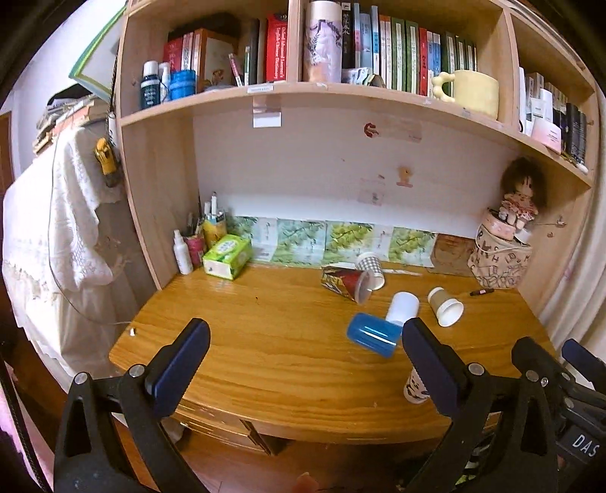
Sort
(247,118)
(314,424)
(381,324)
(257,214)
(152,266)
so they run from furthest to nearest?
1. (257,214)
2. (247,118)
3. (152,266)
4. (381,324)
5. (314,424)

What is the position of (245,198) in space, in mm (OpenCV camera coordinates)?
(-176, -169, 687)

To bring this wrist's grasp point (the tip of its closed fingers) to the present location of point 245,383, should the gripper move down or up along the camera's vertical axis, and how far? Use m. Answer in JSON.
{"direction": "down", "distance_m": 0.191}

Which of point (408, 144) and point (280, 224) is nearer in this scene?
point (408, 144)

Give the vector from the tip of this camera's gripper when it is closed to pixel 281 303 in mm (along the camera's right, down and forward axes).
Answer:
(-49, 81, 399)

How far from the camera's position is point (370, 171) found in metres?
0.592

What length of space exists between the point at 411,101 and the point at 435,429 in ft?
1.703

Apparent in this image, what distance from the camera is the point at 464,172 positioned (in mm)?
533

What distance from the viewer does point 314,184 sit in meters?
0.636

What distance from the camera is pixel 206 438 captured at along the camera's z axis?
0.733 meters

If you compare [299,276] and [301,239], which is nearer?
[299,276]

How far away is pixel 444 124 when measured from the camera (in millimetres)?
473

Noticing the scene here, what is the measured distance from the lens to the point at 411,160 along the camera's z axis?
55.3 centimetres

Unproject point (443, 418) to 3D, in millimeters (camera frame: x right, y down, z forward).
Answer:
(241, 282, 269)

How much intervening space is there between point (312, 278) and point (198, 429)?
603mm

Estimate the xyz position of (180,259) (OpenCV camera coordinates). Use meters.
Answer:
(-0.340, 0.018, 0.588)

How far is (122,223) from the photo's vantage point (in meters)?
0.451

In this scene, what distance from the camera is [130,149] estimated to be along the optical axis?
0.367m

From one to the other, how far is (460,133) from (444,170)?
0.414 feet

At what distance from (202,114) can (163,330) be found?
1.963 ft

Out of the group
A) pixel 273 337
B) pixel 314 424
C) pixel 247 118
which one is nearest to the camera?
pixel 314 424

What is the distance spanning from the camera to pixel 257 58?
0.358 m

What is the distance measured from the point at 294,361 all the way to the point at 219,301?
242mm

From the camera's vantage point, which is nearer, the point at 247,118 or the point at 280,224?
the point at 247,118

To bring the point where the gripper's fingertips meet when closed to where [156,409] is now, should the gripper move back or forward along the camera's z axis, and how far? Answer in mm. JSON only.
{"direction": "back", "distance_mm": 75}

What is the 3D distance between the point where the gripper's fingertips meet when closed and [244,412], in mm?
296

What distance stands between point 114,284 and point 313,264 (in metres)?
0.566
